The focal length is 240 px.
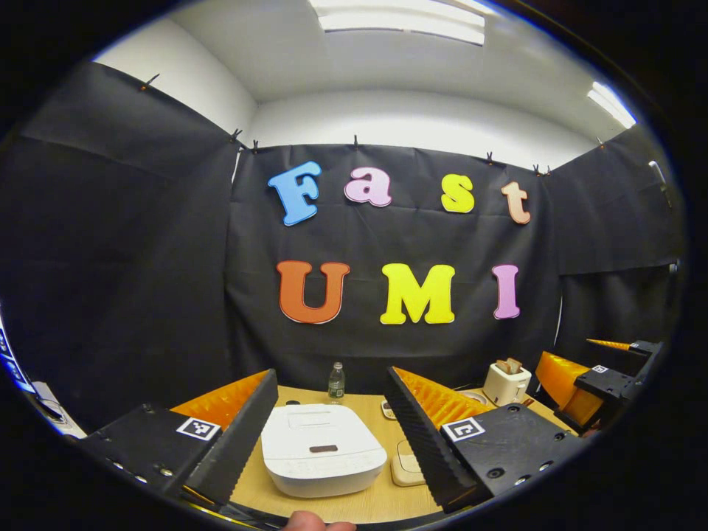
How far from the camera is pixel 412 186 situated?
101.3 cm

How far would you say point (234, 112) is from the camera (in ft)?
4.507

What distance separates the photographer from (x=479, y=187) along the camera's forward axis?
1000mm

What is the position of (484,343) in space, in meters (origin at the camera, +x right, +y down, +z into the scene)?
(0.607, 0.402, 0.913)

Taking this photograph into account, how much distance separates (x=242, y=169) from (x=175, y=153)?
0.421 m

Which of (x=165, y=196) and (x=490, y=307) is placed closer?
(x=165, y=196)

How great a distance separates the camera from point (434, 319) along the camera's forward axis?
94.7 centimetres

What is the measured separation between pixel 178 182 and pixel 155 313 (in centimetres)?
55.9

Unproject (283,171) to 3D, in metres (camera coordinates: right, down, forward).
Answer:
(-0.340, -0.528, 1.037)

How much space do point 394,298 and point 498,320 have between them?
520mm

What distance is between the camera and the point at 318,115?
1589mm

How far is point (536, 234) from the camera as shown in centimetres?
89.4

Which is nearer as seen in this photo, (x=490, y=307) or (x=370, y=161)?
(x=490, y=307)

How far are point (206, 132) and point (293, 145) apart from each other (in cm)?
46.4

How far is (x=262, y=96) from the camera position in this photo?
1.544 meters

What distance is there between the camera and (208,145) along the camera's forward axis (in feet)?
2.504

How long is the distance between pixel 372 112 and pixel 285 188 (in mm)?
1262

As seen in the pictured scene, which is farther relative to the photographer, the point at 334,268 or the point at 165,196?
the point at 334,268

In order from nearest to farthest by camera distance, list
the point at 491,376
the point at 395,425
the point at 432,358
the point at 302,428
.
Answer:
1. the point at 302,428
2. the point at 395,425
3. the point at 491,376
4. the point at 432,358

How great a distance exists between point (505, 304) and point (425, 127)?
1514mm

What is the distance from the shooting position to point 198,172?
74.7cm

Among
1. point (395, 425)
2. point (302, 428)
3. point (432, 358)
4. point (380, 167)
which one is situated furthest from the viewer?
point (380, 167)

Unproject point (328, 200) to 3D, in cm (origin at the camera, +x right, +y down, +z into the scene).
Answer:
(-11.2, -33.0, 101.7)
